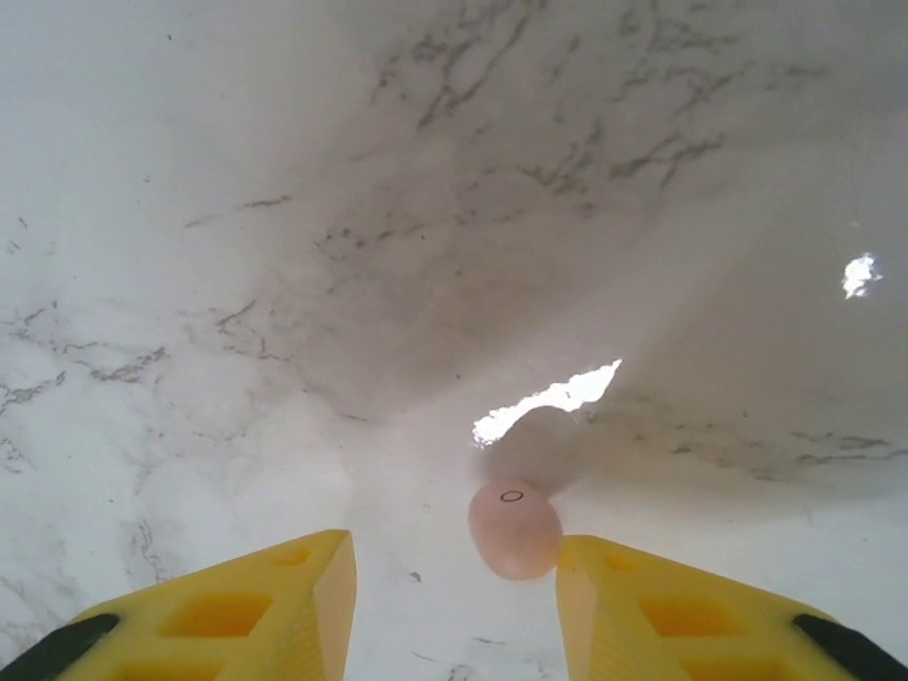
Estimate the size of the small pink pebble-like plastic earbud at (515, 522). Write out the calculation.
Physical size: about 1.9 cm
Edges: (515, 481), (515, 579)
Size in the image = 579 - 481 = 98 px
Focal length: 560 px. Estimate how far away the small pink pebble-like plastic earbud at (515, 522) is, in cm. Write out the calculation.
Depth = focal length * physical size / size in the image = 560 * 1.9 / 98 = 10.9 cm
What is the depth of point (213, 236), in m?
0.104
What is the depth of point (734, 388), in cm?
8.5
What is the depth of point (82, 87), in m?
0.098
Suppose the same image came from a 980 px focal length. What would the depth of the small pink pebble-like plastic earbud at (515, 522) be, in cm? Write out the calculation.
Depth = focal length * physical size / size in the image = 980 * 1.9 / 98 = 19.0 cm
